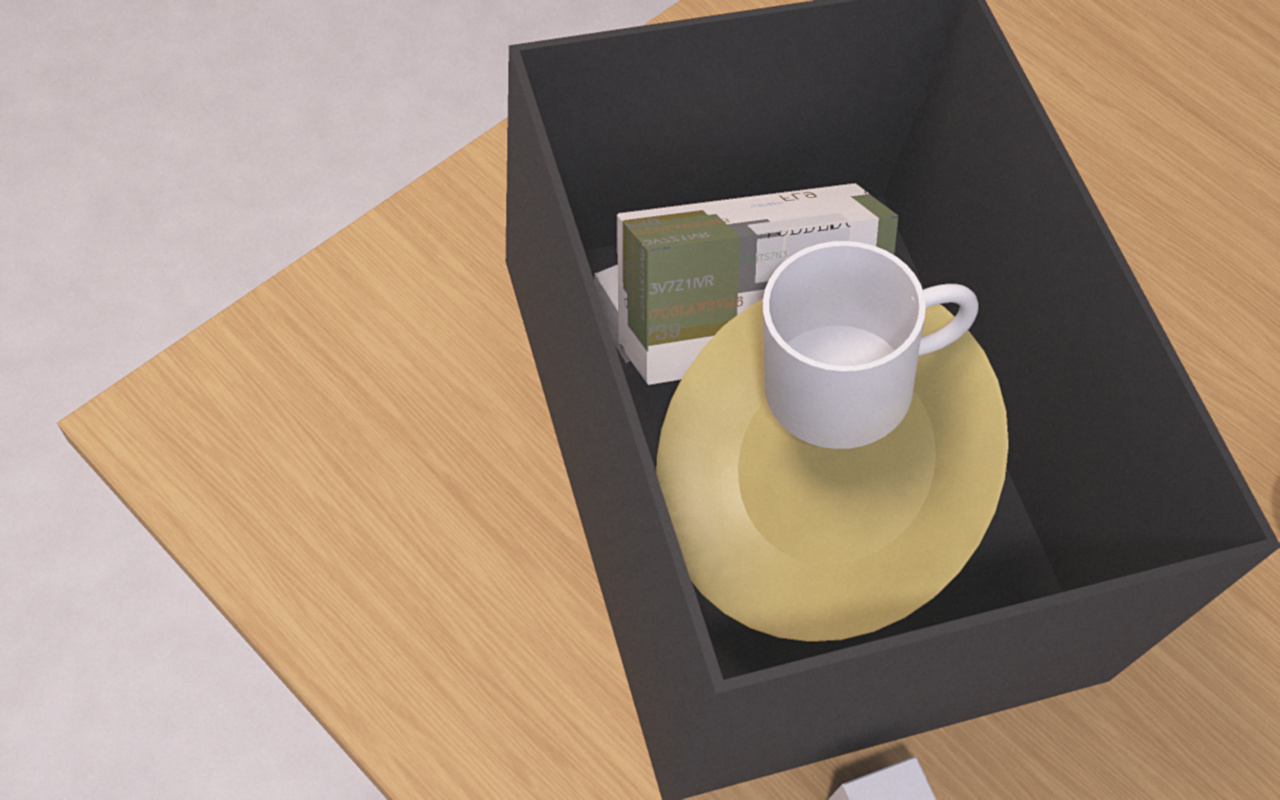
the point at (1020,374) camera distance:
0.898 m
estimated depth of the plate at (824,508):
0.821 m
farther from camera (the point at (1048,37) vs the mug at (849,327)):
the point at (1048,37)
